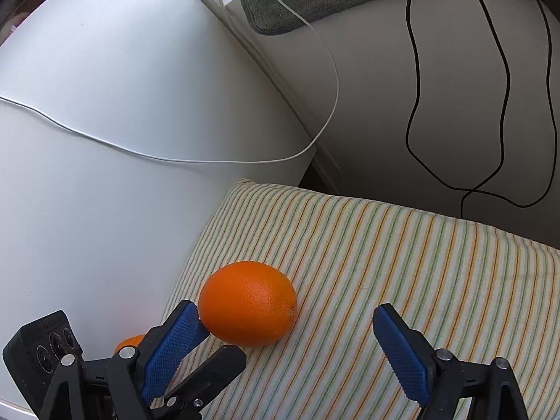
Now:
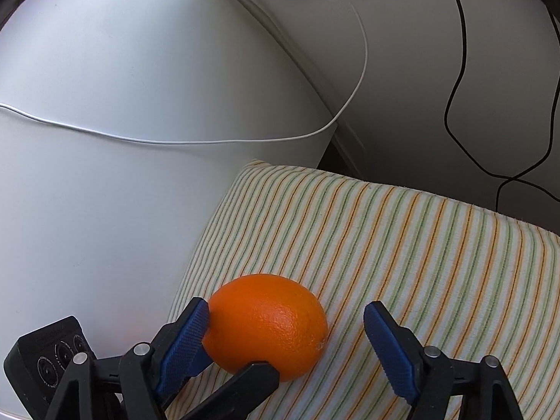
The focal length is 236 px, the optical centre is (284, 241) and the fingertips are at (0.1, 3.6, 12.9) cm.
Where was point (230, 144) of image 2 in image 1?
[223, 164]
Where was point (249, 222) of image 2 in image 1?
[238, 230]
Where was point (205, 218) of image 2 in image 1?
[200, 226]
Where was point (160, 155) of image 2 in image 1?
[162, 169]
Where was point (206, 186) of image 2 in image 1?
[202, 200]
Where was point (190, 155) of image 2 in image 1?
[188, 172]
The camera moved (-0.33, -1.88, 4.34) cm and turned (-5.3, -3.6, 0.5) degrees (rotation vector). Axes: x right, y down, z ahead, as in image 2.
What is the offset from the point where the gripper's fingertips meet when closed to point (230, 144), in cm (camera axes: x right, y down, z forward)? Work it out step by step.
Match in image 1: (223, 164)
Lens distortion: small
Corrected for the turn = (223, 164) rotated by (5.3, 3.6, -0.5) degrees = (236, 141)
Disparity in x = 236 - 230 = 6 px, too small to triangulate
Depth ≈ 23.0 cm
Right of the camera ≈ -5.7 cm
Down from the camera ≈ -10.3 cm
From the fingertips = (right, down, depth) - fingertips = (-5.7, -10.3, 23.0) - (0.1, 3.6, 12.9) = (-5.8, -13.9, 10.1) cm
Between the fingers? no
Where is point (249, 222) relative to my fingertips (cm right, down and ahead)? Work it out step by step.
Match in image 1: (238, 230)
Lens distortion: too large to triangulate
Depth ≈ 19.5 cm
Right of the camera = (x - centre x) × depth / focal length = (249 - 284) × 19.5 / 236 = -2.9 cm
Down from the camera = (y - centre y) × depth / focal length = (222 - 241) × 19.5 / 236 = -1.6 cm
From the fingertips = (right, down, depth) - fingertips = (-2.9, -1.6, 19.5) - (0.1, 3.6, 12.9) = (-3.0, -5.2, 6.6) cm
Between the fingers? no
